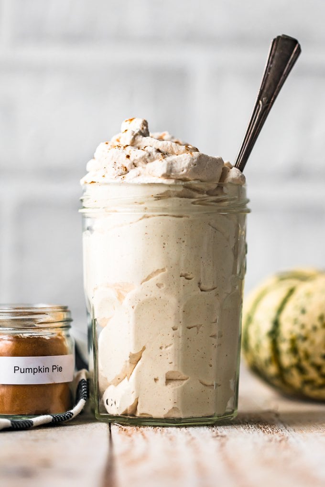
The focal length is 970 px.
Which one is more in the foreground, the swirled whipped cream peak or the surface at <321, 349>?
The swirled whipped cream peak.
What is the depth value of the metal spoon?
About 0.523 m.
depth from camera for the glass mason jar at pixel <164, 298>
About 0.487 m.
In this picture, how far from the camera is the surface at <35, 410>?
About 0.497 m.
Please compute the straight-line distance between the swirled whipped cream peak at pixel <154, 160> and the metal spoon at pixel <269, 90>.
About 0.083 m.
